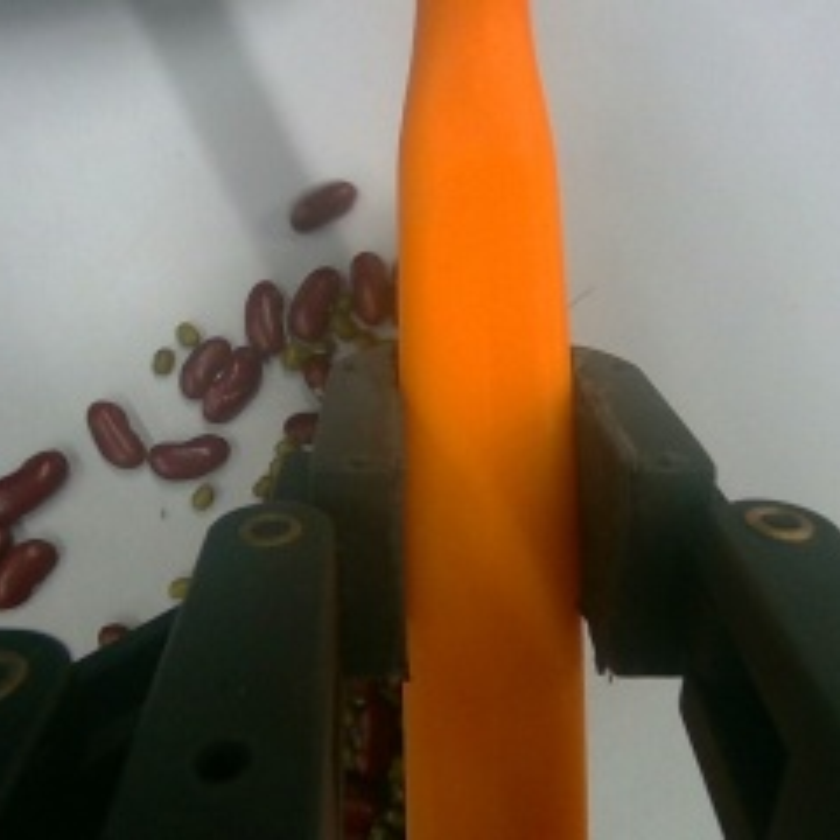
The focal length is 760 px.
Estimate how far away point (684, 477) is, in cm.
7.3
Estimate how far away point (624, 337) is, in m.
0.182
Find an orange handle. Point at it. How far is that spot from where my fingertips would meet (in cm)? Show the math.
Where the fingertips would meet: at (482, 464), depth: about 11.2 cm
Orange handle: at (491, 691), depth: about 8.0 cm
Forward = object depth - fingertip depth = 8.0 - 11.2 = -3.2 cm
Right of the fingertips: about -0.2 cm
Down from the fingertips: about 2.2 cm
Total distance = sqrt(forward^2 + right^2 + down^2) = sqrt((-3.2)^2 + (-0.2)^2 + 2.2^2) = 3.9 cm
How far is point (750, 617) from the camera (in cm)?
6.3
